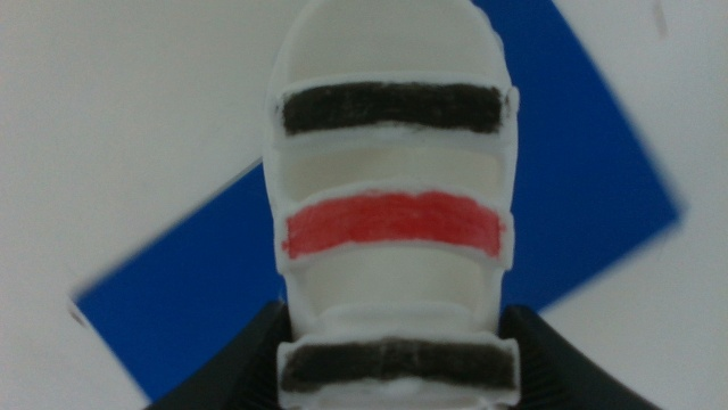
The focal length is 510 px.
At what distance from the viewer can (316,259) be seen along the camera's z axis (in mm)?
100

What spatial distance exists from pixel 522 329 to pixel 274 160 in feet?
0.196

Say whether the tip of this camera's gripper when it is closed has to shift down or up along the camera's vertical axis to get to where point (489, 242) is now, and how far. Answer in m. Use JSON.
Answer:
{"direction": "up", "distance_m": 0.020}

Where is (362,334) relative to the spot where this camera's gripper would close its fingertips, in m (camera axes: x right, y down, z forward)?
(-0.007, -0.008, -0.025)

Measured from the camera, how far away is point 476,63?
0.116 m

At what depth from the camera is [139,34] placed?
6.82 inches

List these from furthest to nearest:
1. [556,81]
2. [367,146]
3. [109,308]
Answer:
1. [109,308]
2. [556,81]
3. [367,146]

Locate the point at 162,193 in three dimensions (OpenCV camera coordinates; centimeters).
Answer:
(-7.1, -0.4, 18.2)

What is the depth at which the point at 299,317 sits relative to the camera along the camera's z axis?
10.2cm

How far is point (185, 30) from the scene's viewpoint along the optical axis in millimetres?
172

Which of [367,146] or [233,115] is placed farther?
[233,115]

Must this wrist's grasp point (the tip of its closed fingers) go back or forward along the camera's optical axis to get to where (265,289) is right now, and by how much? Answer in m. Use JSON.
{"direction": "forward", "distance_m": 0.068}

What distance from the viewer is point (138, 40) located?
17.3 cm

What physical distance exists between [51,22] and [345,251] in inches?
5.74

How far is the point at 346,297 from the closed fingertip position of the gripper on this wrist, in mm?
25

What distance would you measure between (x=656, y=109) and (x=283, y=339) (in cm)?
13.8

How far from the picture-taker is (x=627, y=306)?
0.582ft

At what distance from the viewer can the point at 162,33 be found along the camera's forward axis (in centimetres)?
17.3

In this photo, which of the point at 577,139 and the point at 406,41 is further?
the point at 577,139

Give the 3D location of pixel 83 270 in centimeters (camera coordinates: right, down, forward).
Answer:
(-10.3, 2.4, 19.1)

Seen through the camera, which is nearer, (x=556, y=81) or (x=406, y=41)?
(x=406, y=41)

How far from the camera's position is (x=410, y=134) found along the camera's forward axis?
10.0cm

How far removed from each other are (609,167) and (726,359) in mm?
80

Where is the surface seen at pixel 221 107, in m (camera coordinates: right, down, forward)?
(-0.049, -0.033, 0.176)

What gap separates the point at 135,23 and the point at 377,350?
0.466 feet

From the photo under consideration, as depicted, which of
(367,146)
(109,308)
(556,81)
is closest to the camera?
(367,146)

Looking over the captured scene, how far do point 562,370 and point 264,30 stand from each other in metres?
0.138
